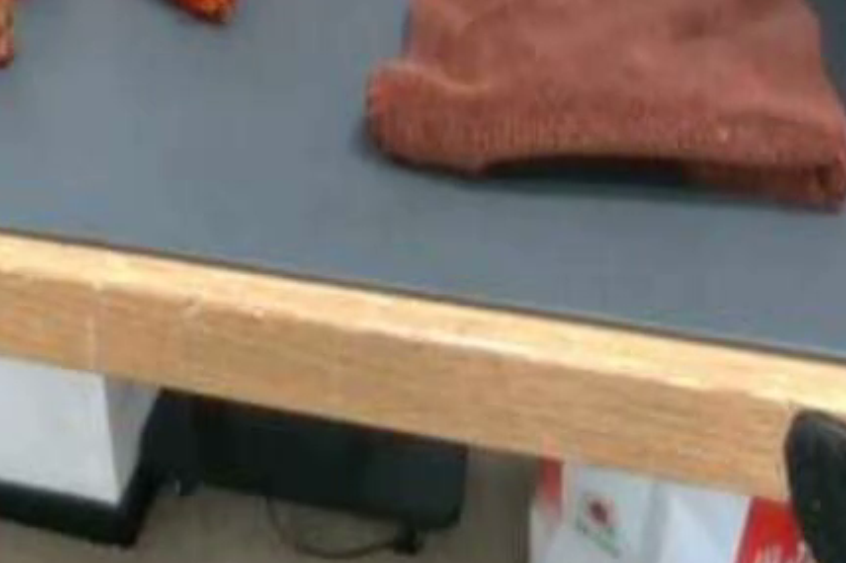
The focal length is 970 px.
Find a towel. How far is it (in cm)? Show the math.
Position in the image: (617, 28)
Edges: (409, 2), (821, 39)
Size in the image = sqrt((821 - 409)**2 + (39 - 2)**2) = 414 px
Real size ~ 12.9 cm
Depth = focal length * real size / size in the image = 970 * 12.9 / 414 = 30.2 cm
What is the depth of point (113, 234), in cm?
25.2
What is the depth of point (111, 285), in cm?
24.1
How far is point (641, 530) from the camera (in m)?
1.024
